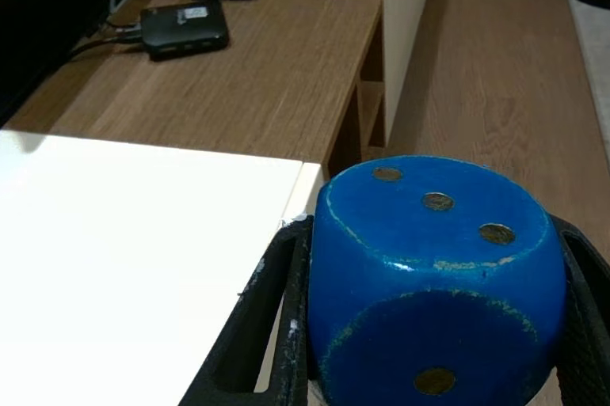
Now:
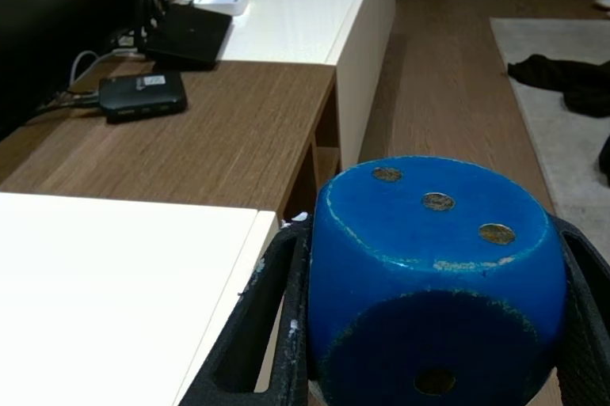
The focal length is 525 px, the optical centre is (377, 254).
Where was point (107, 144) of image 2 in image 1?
[151, 84]
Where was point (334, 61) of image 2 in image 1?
out of view
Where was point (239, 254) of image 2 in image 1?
[285, 209]
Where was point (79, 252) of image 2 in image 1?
[132, 203]
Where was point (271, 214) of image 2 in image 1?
[316, 167]
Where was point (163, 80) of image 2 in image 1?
[204, 12]
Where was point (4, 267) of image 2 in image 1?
[63, 216]
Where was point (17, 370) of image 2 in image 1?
[83, 320]
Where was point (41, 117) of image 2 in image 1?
[86, 52]
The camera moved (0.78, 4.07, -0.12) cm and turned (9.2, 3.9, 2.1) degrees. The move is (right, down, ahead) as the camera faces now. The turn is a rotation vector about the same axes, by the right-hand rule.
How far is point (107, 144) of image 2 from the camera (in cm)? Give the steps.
Same point in image 1: (151, 84)
Lens distortion: small
Corrected for the turn = (151, 84) rotated by (-9.2, -3.9, -2.1) degrees = (112, 178)
Disparity in y = 178 - 144 = 34 px
Pixels from centre = 178 - 254 = -76 px
Depth = (focal length × move down - pixels from centre × move ahead) / disparity = (525 × 4.07 - (-76) × (-0.12)) / 34 = (2136.75 - 9.12) / 34 = 2127.63 / 34 = 62.6 cm
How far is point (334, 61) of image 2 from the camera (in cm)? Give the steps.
Same point in image 1: out of view, so can't triangulate
Estimated depth ≈ 80.7 cm
